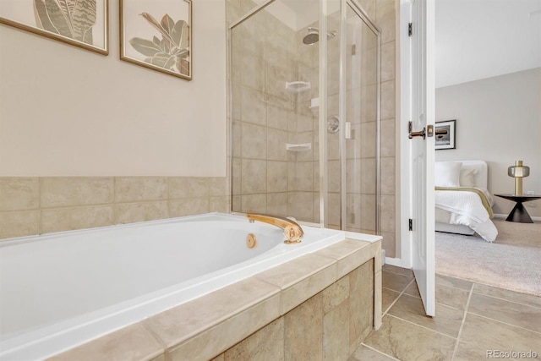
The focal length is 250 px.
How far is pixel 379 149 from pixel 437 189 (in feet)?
5.51

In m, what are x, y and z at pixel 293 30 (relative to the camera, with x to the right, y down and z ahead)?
(0.19, -1.24, 2.10)

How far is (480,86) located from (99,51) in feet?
18.7

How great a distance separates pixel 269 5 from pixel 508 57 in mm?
3916

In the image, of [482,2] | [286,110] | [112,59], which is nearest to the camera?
[112,59]

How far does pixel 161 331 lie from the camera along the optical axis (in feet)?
1.49

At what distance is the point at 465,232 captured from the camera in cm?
296

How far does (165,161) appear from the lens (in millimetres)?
1531

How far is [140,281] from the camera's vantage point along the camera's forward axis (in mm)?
1115

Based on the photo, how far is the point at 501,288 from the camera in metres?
1.55

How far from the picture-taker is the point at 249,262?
0.73 metres

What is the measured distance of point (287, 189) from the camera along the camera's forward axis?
2.16 m

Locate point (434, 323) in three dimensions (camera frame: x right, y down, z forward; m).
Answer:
(0.77, 0.67, 1.19)

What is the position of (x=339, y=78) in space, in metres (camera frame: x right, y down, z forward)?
(0.47, -0.70, 1.73)

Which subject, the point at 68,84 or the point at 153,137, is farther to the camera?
the point at 153,137

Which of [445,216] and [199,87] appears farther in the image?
[445,216]

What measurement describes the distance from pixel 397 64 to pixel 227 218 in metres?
1.69

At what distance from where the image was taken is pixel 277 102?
216 cm

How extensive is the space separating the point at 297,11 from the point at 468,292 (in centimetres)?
228

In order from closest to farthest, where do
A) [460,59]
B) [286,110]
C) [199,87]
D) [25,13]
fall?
[25,13] < [199,87] < [286,110] < [460,59]

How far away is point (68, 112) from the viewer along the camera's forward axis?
1171mm

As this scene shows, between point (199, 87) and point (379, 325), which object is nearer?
point (379, 325)

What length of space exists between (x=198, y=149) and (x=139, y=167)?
16.1 inches
